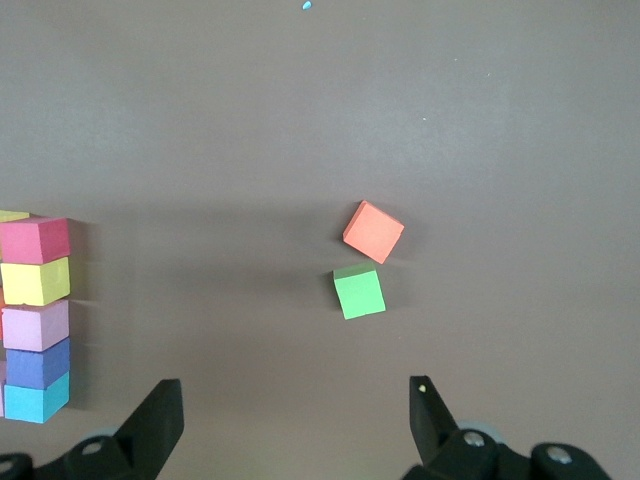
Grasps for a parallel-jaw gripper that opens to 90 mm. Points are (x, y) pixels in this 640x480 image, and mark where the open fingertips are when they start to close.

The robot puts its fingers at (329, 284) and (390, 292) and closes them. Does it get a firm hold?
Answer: Yes

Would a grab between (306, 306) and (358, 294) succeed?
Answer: No

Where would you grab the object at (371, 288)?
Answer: [[333, 294], [385, 282]]

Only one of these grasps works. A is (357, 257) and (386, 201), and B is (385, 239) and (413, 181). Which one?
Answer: A

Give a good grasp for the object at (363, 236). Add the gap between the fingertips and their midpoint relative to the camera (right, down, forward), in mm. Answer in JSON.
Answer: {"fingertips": [[347, 214], [397, 245]], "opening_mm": 83, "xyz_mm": [70, -16, 544]}

